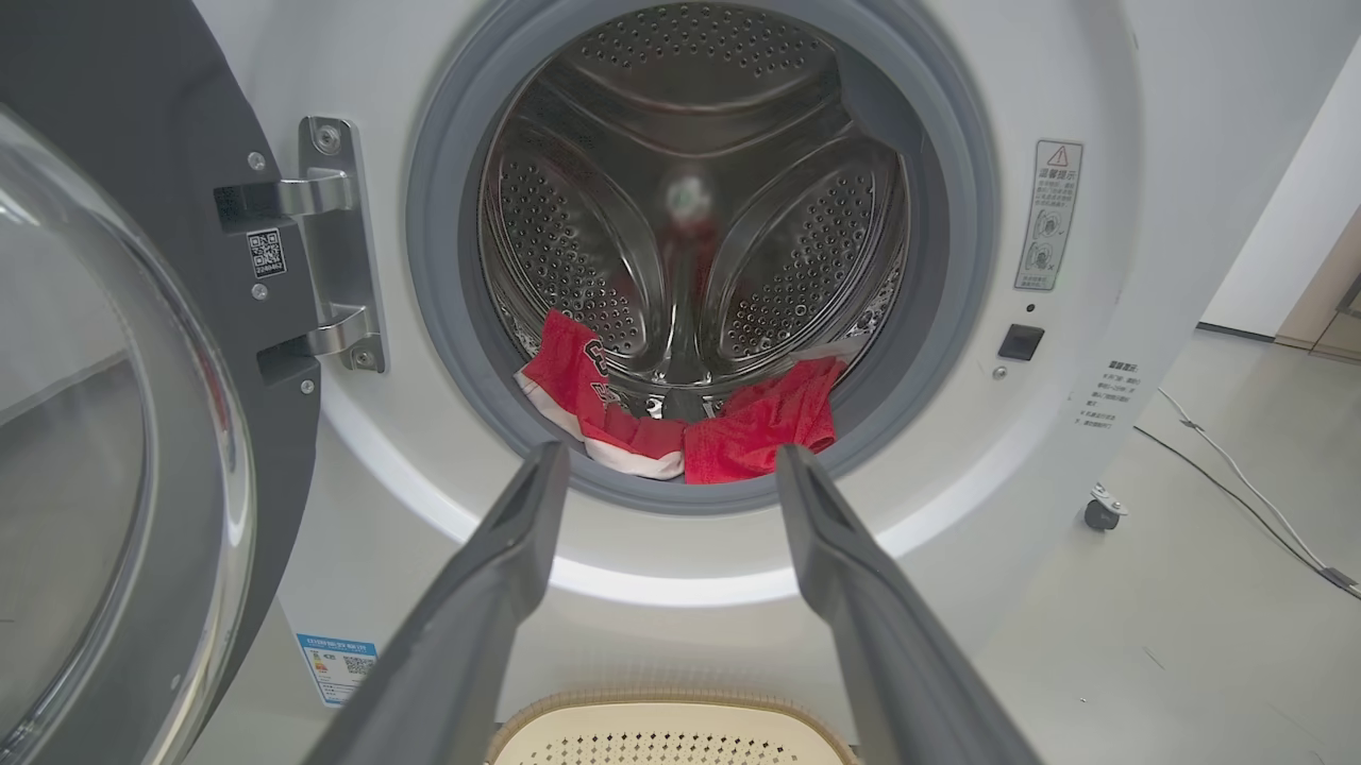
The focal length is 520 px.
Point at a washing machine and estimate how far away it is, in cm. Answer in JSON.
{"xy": [942, 187], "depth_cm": 25.6}
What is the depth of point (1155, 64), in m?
0.216
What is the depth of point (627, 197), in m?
0.574
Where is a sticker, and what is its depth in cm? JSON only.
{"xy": [1056, 152], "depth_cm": 24.2}
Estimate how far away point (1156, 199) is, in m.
0.242
